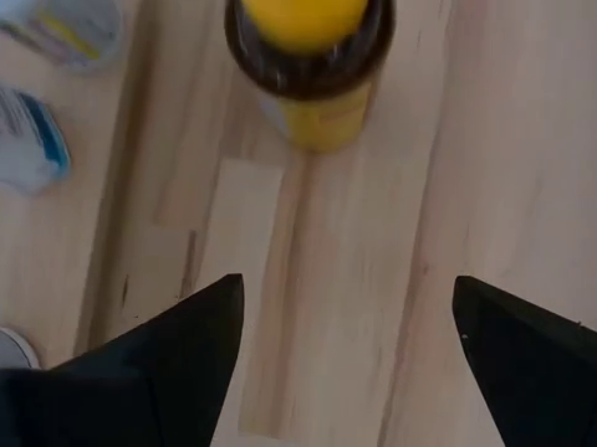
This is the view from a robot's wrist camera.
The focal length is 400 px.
the bottle at pixel <311, 62> depth from viewpoint (millimetres)	150
proximity winner the point at <442, 245> vs the point at <5, 21>	point at <5, 21>
the point at <545, 301> depth value (millimetres)	251
range to the point at <294, 132> (millimetres)	224
